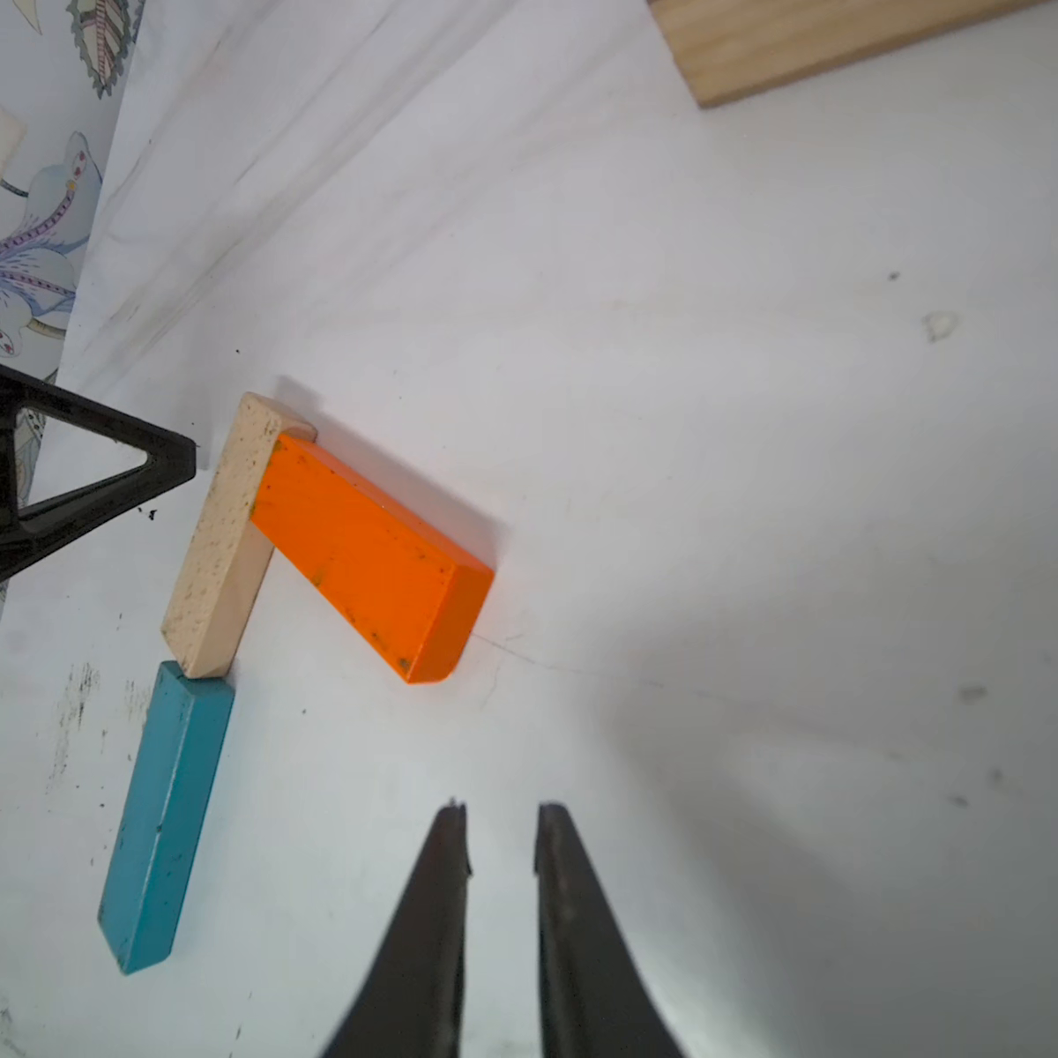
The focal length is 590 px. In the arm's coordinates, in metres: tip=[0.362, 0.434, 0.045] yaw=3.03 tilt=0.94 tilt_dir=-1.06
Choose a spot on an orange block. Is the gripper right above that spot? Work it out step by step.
Orange block: at (394, 575)
Going straight down, the gripper lands at: (585, 814)
Offset right in the picture ≈ -0.041 m
Offset up in the picture ≈ 0.046 m
Picture right, in the arm's axes = (cos(yaw), sin(yaw)) = (cos(3.03), sin(3.03)) = (-0.994, 0.111)
Picture up, in the arm's axes = (-sin(yaw), cos(yaw)) = (-0.111, -0.994)
Move = offset right * picture right + offset up * picture up = -0.041 * (-0.994, 0.111) + 0.046 * (-0.111, -0.994) = (0.036, -0.050) m
Target = tip + move = (0.362, 0.434) + (0.036, -0.050) = (0.398, 0.384) m
Distance to move = sqrt(0.036^2 + (-0.050)^2) = 0.062 m
Lined up (within 0.02 m)? 0.062 >= 0.02, so no
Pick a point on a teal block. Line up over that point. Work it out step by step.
Teal block: at (189, 714)
Going straight down, the gripper lands at: (585, 814)
Offset right in the picture ≈ -0.137 m
Offset up in the picture ≈ 0.012 m
Picture right, in the arm's axes = (cos(yaw), sin(yaw)) = (cos(3.03), sin(3.03)) = (-0.994, 0.111)
Picture up, in the arm's axes = (-sin(yaw), cos(yaw)) = (-0.111, -0.994)
Move = offset right * picture right + offset up * picture up = -0.137 * (-0.994, 0.111) + 0.012 * (-0.111, -0.994) = (0.135, -0.027) m
Target = tip + move = (0.362, 0.434) + (0.135, -0.027) = (0.497, 0.407) m
Distance to move = sqrt(0.135^2 + (-0.027)^2) = 0.138 m
Lined up to begin with (within 0.02 m)? 0.138 >= 0.02, so no
